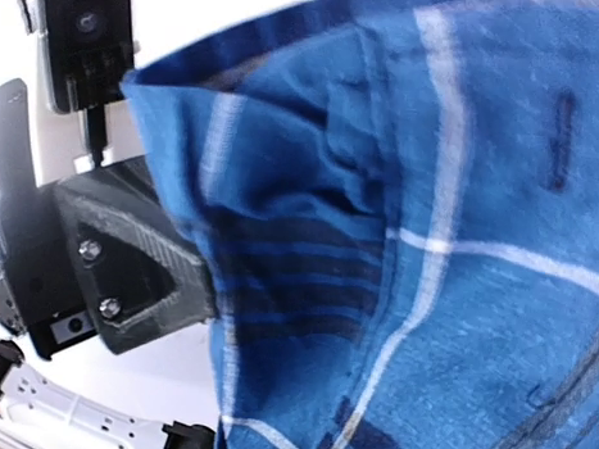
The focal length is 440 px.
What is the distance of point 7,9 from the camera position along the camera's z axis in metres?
0.53

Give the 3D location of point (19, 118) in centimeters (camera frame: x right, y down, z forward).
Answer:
(-14.2, -5.6, 18.6)

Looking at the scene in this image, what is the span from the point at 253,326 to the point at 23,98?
18.6 centimetres

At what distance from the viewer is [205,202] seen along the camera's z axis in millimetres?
80

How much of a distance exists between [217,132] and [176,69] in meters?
0.02

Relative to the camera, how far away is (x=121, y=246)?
0.440 ft

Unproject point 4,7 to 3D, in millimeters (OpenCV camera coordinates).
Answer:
(-469, -357, 528)

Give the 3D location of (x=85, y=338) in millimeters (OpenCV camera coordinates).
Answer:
(-87, 45, 157)

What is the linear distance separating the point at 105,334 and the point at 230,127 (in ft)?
0.33

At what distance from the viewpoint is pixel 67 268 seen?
0.495 ft

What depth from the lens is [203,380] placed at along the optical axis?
666 mm

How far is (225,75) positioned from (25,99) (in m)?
0.17

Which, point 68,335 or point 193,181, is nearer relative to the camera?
point 193,181

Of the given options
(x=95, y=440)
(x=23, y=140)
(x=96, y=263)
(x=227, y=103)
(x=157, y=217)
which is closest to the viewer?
(x=227, y=103)

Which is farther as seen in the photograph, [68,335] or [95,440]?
[95,440]

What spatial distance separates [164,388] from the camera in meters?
0.66

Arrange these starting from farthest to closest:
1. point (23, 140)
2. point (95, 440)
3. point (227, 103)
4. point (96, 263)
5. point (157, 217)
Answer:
point (95, 440)
point (23, 140)
point (96, 263)
point (157, 217)
point (227, 103)

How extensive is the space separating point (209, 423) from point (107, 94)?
2.164ft

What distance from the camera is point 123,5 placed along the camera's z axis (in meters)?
0.14

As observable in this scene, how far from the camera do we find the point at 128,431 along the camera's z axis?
15.88 inches

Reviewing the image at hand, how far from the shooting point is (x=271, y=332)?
92 millimetres

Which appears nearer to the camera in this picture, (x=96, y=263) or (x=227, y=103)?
(x=227, y=103)

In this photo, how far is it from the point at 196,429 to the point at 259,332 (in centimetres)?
41.6
